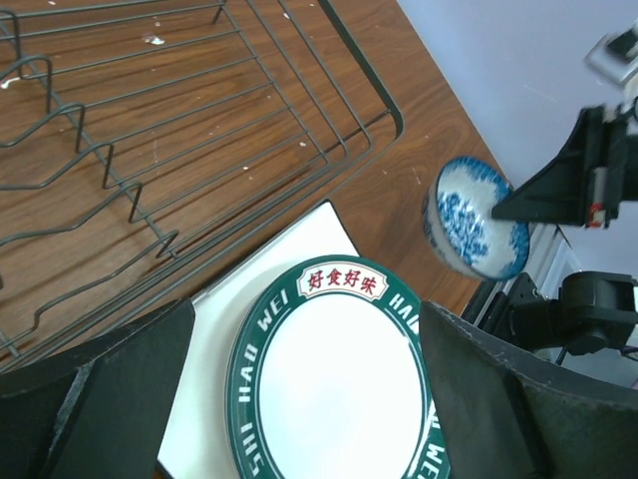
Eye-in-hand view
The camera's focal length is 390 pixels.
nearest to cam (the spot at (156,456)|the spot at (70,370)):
The spot at (70,370)
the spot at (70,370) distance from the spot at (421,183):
50.2 cm
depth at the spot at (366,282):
32.0 cm
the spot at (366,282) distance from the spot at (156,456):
22.3 cm
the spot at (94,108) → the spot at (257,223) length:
16.2 cm
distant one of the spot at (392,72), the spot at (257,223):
The spot at (392,72)
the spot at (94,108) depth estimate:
30.9 cm
